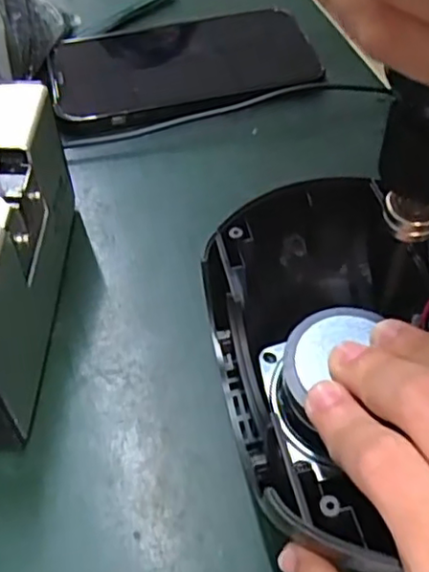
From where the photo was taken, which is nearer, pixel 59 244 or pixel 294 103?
pixel 59 244

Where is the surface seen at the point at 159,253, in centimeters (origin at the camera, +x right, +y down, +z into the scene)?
(-2.6, -1.6, 30.0)

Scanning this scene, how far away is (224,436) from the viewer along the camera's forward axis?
0.817ft

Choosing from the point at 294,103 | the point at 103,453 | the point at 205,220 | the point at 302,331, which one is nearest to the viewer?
the point at 302,331

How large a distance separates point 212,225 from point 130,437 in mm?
110

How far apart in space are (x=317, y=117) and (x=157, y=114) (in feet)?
0.301

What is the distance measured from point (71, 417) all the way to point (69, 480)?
0.024 m

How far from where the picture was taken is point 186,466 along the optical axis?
0.801 ft

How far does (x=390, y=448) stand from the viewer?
0.154 m

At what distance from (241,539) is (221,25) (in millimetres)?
302

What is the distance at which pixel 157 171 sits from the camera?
33.7 cm

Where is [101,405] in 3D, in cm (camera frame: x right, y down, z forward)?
(-4.5, 4.6, 25.7)

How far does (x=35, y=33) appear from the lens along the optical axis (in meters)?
0.360

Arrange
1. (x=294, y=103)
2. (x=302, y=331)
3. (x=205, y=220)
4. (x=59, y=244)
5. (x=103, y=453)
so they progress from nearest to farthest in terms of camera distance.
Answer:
(x=302, y=331), (x=103, y=453), (x=59, y=244), (x=205, y=220), (x=294, y=103)

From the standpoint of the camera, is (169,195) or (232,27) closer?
(169,195)

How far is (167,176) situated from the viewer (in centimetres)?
33.5

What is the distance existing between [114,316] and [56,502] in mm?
78

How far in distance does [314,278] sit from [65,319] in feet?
0.364

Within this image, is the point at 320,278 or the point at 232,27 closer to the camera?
the point at 320,278

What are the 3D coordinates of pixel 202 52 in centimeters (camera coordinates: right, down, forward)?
(-0.7, -14.5, 37.2)

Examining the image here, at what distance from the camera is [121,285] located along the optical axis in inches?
11.41

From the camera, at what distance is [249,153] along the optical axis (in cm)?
33.9

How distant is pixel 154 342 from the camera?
0.899 feet
